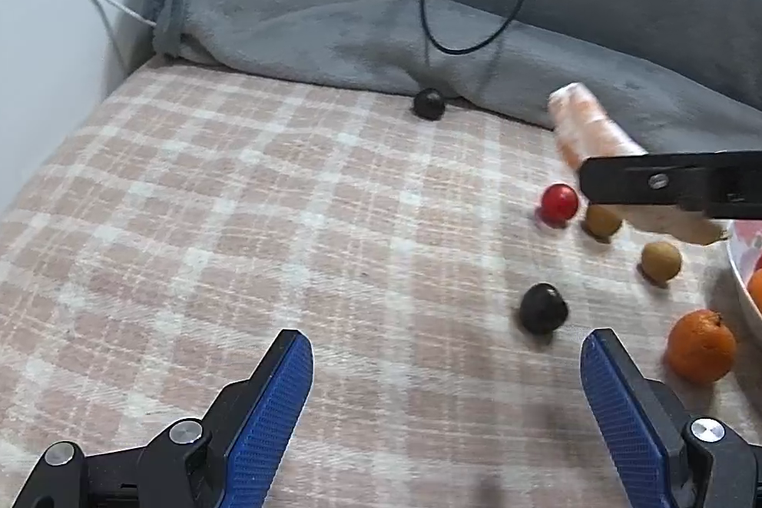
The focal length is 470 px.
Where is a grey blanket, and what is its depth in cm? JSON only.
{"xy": [688, 50], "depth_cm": 38.9}
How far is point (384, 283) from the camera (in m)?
0.220
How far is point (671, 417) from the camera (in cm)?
7.5
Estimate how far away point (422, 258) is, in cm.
23.9
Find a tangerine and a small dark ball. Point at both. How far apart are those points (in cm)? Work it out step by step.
Tangerine: pixel (701, 348), depth: about 20.7 cm
Small dark ball: pixel (543, 310), depth: about 21.7 cm
Difference in the image plane: about 8.6 cm
Depth difference = 21.7 - 20.7 = 1.0 cm
Total distance = sqrt(difference in the image plane^2 + depth difference^2) = sqrt(8.6^2 + 1.0^2) = 8.7 cm
